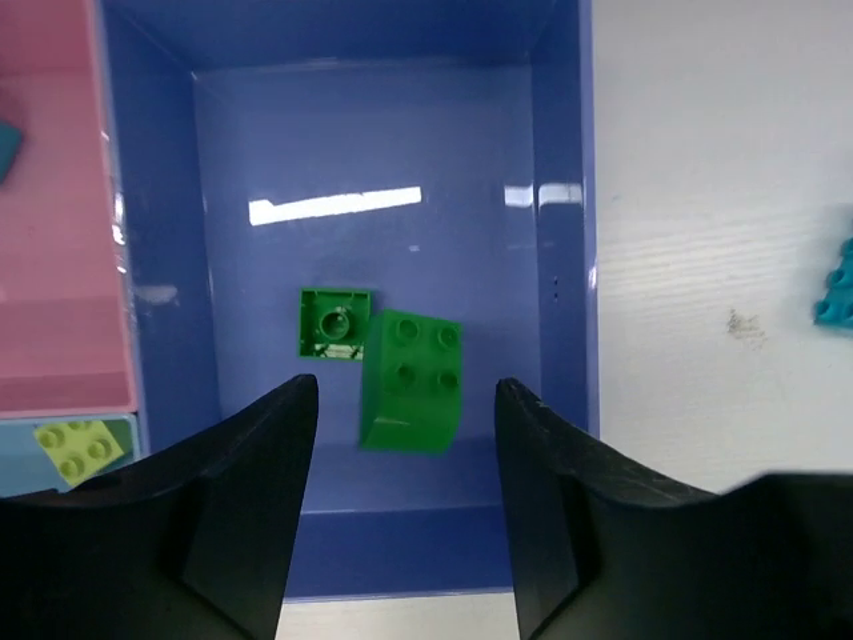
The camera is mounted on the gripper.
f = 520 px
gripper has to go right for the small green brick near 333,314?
no

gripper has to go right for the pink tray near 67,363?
no

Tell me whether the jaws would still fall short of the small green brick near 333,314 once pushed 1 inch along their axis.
yes

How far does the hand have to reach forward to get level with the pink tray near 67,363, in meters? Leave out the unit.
0.066

